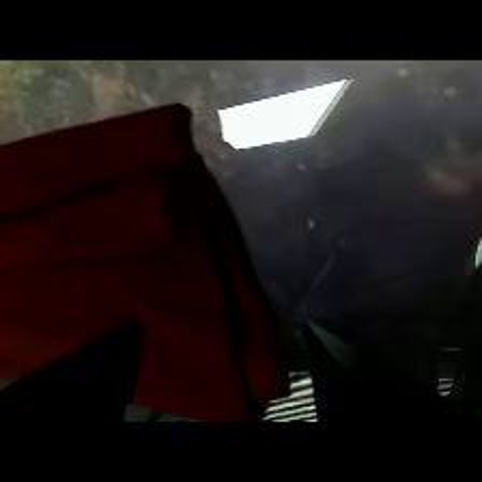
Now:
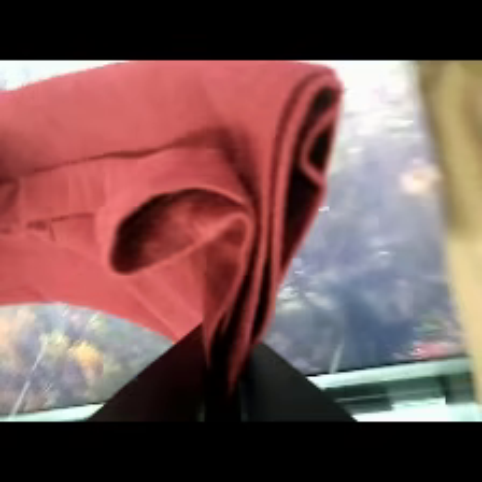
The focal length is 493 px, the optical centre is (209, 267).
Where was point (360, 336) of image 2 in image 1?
out of view
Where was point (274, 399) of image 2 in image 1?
on the gripper
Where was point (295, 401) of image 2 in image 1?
on the gripper
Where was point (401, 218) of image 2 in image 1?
out of view
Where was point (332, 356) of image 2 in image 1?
out of view
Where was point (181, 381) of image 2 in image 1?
on the gripper
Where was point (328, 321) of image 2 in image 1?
out of view
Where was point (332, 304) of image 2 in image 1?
out of view
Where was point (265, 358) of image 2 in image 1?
on the gripper
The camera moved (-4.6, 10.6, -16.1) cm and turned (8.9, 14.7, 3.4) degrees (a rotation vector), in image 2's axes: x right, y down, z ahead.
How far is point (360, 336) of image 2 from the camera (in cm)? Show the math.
In image 1: out of view, so can't triangulate
Depth: about 44.1 cm
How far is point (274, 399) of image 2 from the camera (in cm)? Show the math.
In image 1: it moves with the camera, so can't triangulate
Depth: about 13.0 cm
